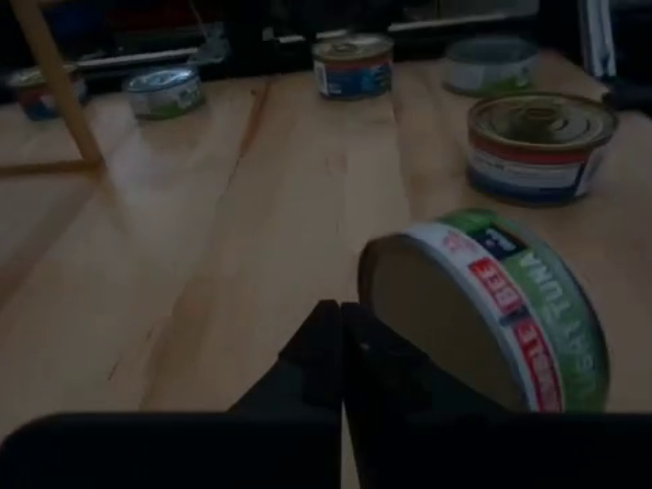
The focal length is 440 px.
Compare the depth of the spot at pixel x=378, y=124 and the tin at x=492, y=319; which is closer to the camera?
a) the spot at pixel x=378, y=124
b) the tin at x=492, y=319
b) the tin at x=492, y=319
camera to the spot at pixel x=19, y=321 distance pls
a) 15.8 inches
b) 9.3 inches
b) 9.3 inches
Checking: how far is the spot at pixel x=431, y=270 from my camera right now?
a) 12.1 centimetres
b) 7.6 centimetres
a) 12.1 centimetres
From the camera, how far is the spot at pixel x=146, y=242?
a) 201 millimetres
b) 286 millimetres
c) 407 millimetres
b) 286 millimetres
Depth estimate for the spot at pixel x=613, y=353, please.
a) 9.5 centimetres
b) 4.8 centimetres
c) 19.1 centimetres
c) 19.1 centimetres
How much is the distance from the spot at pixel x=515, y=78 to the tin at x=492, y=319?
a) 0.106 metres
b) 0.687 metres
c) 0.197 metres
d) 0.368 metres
d) 0.368 metres
